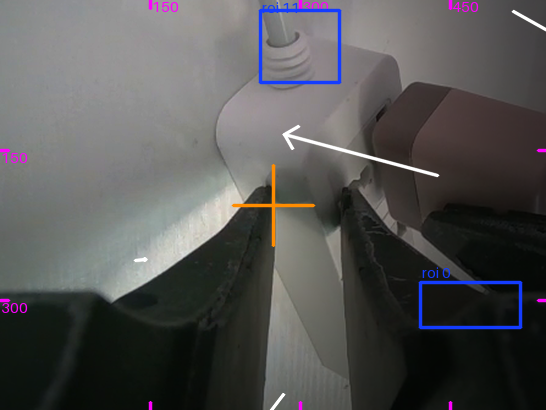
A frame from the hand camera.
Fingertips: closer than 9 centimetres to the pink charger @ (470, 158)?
Yes.
